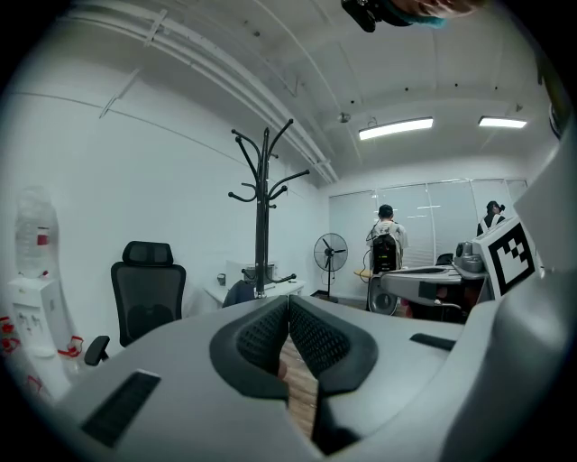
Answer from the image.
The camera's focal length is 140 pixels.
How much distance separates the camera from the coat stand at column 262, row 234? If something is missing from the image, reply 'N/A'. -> The coat stand at column 262, row 234 sits about 1.7 ft away.
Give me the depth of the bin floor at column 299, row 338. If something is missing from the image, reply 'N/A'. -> N/A
